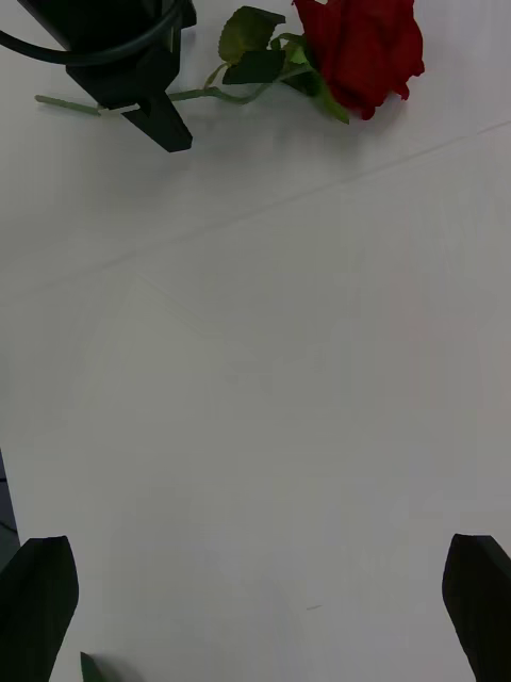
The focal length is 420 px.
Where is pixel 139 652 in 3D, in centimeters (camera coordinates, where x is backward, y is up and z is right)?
(-32.5, -24.4, -8.6)

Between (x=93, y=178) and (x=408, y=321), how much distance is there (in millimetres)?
274

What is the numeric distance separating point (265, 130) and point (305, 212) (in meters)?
0.07

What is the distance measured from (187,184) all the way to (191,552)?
28.2 centimetres

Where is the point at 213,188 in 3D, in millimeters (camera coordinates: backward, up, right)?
(-319, 118, -28)

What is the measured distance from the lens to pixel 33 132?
0.36 meters

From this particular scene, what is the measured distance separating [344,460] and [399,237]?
159 mm

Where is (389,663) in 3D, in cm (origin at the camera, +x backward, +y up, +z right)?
(-28.1, -21.8, 9.5)

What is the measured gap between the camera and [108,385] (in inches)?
13.25

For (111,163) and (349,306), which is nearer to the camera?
(349,306)

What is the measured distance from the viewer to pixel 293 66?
27.0 centimetres

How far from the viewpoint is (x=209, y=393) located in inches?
12.43

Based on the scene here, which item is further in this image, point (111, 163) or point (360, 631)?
point (111, 163)

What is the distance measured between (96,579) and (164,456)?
0.390ft

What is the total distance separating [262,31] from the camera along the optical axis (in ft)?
0.91

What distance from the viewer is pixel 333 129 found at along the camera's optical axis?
29.9 cm

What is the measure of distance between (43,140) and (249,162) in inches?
7.42

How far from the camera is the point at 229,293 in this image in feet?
1.03

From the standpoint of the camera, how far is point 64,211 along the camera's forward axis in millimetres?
351

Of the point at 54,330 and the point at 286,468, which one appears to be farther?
the point at 54,330

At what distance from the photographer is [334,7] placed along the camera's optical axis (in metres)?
0.24
